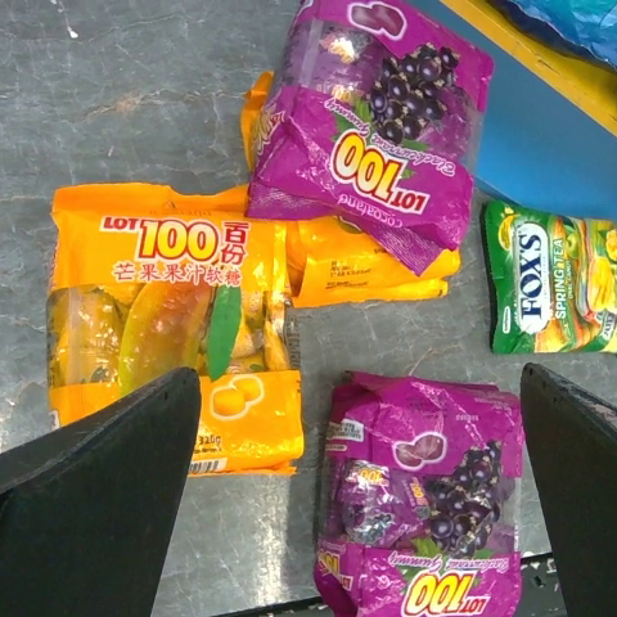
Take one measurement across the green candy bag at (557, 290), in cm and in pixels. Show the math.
Physical span: about 12.2 cm
Edge pixels: (557, 216), (557, 351)
Span in pixels = 351 - 216 = 135 px
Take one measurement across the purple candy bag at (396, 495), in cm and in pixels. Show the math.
Physical span: about 12.7 cm
Edge pixels: (327, 494), (516, 498)
Span in pixels = sqrt((516 - 327)^2 + (498 - 494)^2) = 189 px
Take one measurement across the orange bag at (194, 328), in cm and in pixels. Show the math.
Physical span: about 12.8 cm
Edge pixels: (48, 330), (284, 327)
Span in pixels = sqrt((284 - 48)^2 + (330 - 327)^2) = 236 px
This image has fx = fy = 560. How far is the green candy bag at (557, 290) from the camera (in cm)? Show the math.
Depth = focal length * physical span / span in pixels = 560 * 12.2 / 135 = 50.6 cm
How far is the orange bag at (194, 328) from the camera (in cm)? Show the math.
Depth = focal length * physical span / span in pixels = 560 * 12.8 / 236 = 30.4 cm
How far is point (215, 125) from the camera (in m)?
0.40
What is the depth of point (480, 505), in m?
0.35
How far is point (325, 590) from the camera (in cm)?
33.9
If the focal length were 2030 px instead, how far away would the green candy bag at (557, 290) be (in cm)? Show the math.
Depth = focal length * physical span / span in pixels = 2030 * 12.2 / 135 = 183.5 cm
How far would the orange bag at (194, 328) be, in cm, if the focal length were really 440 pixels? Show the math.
Depth = focal length * physical span / span in pixels = 440 * 12.8 / 236 = 23.9 cm
